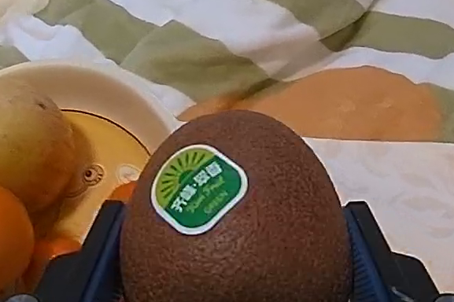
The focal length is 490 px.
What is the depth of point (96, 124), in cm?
27.3
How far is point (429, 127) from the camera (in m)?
0.401
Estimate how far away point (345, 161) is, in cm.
26.5
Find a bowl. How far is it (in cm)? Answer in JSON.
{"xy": [123, 124], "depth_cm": 26.6}
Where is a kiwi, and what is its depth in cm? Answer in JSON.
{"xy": [233, 227], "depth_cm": 9.0}
